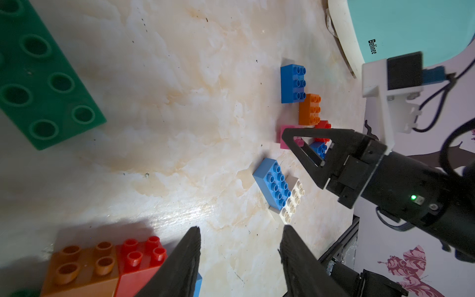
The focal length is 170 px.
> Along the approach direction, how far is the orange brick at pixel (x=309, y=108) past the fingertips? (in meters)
0.199
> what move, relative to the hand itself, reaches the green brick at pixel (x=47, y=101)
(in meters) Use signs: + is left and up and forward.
(+0.092, +0.069, +0.017)
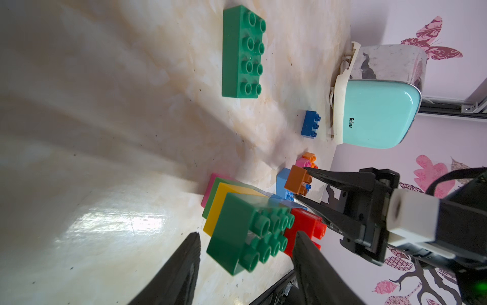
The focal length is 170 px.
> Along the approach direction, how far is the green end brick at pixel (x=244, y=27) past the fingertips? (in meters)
0.093
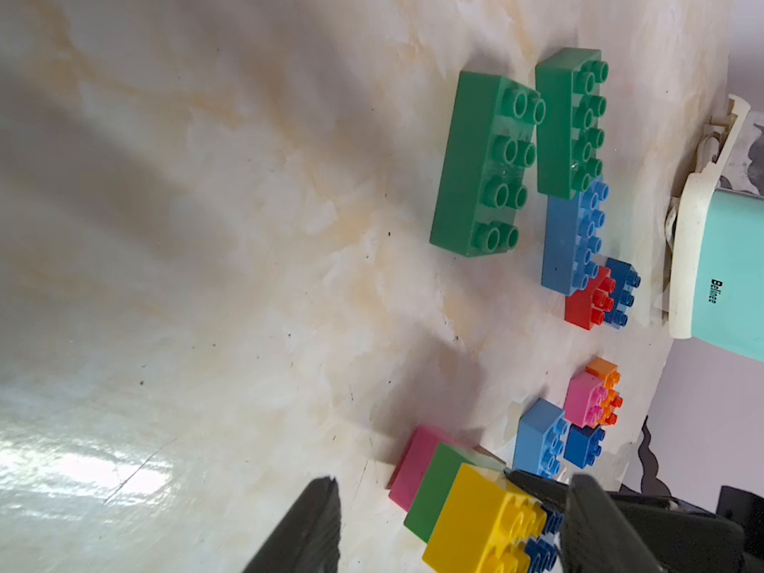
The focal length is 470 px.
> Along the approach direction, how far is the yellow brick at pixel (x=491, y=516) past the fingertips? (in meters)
0.038
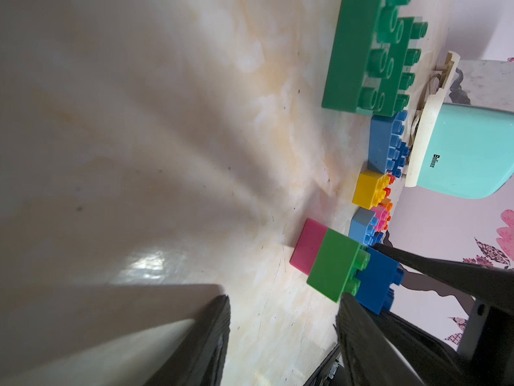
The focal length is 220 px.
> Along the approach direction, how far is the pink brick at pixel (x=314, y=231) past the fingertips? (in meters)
0.047
